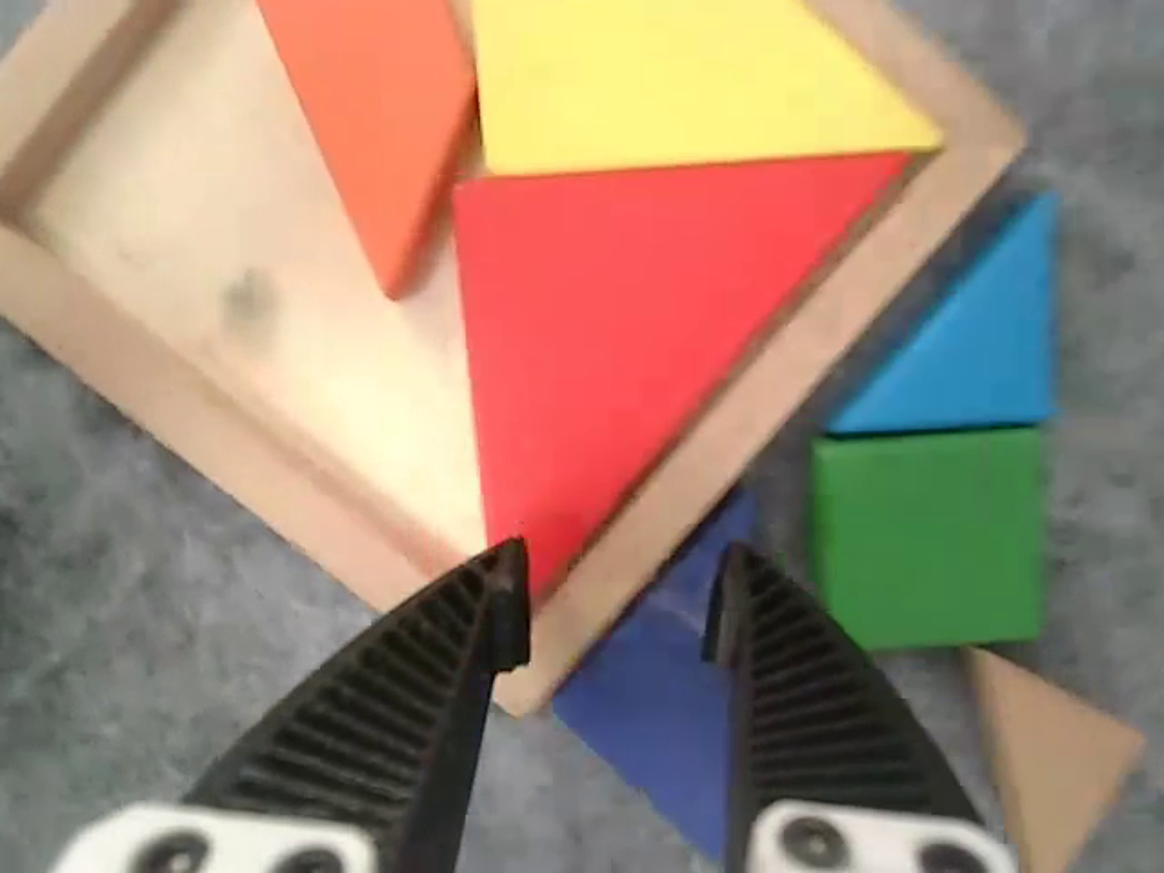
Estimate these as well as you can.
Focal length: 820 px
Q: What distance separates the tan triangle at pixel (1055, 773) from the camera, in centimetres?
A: It's 14 centimetres away.
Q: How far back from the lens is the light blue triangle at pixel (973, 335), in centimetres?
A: Roughly 13 centimetres from the viewpoint.
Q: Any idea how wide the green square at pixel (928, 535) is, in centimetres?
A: About 4 centimetres.
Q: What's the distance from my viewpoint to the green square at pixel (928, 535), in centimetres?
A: 13 centimetres.
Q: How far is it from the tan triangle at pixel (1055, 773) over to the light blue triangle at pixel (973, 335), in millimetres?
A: approx 78 millimetres
